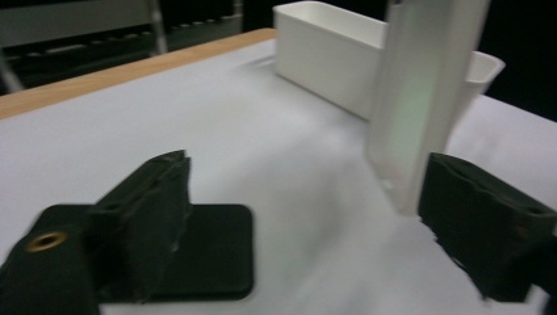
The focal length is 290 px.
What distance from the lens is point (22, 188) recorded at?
245 millimetres

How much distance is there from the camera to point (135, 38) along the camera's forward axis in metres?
2.04

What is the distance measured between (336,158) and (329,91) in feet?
0.39

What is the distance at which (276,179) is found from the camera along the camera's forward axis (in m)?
0.28

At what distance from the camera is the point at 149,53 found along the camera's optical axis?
189.5cm

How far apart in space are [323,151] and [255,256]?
5.82 inches

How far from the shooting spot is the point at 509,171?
325 mm

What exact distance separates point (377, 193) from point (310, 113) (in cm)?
14.5

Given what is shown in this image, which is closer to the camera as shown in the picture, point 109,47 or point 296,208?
point 296,208

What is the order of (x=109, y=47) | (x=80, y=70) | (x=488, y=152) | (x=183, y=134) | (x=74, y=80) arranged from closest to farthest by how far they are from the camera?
(x=183, y=134), (x=488, y=152), (x=74, y=80), (x=80, y=70), (x=109, y=47)

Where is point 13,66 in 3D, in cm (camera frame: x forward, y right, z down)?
(159.9, -149.3, -51.8)

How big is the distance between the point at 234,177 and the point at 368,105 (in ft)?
0.63

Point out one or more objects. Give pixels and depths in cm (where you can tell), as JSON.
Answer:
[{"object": "case", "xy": [422, 99]}, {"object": "phone", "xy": [217, 257], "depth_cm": 20.3}]

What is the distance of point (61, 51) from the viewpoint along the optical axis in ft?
5.86

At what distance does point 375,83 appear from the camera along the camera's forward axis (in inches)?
13.21

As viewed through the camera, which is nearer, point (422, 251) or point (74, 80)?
point (422, 251)

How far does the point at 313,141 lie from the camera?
331 millimetres

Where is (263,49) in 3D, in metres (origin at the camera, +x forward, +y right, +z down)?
(0.525, -0.028, -0.200)
